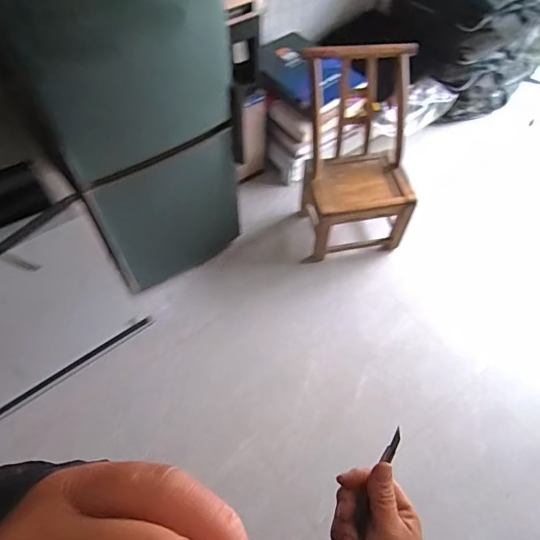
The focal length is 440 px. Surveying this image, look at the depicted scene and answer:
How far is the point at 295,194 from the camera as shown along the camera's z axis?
2.126 meters

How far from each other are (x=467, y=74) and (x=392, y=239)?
955 millimetres

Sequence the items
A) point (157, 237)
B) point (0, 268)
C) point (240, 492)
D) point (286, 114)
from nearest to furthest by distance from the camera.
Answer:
point (0, 268), point (240, 492), point (157, 237), point (286, 114)

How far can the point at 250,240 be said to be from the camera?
1942 millimetres

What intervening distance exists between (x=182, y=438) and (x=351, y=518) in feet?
4.072

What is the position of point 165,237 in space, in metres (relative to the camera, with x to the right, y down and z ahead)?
(-0.390, -0.119, 1.692)

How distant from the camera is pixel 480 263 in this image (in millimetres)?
1944

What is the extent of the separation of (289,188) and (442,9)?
1.065 meters

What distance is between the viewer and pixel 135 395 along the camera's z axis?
155.0 cm

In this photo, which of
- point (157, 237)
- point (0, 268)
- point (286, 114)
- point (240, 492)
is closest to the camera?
point (0, 268)

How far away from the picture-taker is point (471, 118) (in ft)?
7.759

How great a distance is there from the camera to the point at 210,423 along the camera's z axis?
157.9 centimetres

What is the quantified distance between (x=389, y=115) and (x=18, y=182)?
5.205 ft

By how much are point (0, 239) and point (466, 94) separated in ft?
7.132

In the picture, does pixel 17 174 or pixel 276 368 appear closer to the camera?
pixel 17 174

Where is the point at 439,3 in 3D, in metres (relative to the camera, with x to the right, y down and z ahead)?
(0.778, -1.213, 2.015)

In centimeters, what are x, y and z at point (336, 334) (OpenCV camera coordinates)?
(27.3, 26.6, 174.6)

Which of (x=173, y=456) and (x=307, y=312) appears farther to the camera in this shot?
(x=307, y=312)

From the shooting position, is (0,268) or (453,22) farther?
(453,22)

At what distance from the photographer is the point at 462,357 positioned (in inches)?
64.70

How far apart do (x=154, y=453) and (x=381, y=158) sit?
4.528ft

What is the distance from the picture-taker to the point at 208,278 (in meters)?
1.843

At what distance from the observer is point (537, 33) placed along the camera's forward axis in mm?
2193
